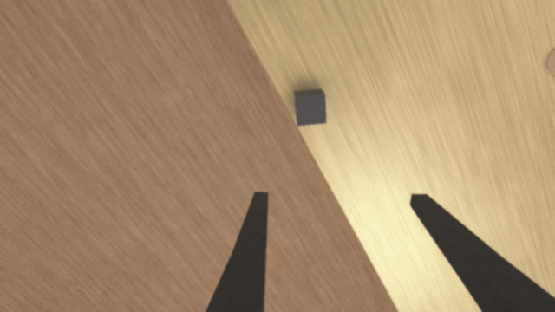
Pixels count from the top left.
is the point at (400, 245) more right than the gripper fingers

Yes

is the point at (268, 64) more right than the gripper fingers

No

is the point at (344, 125) more right than the gripper fingers

Yes

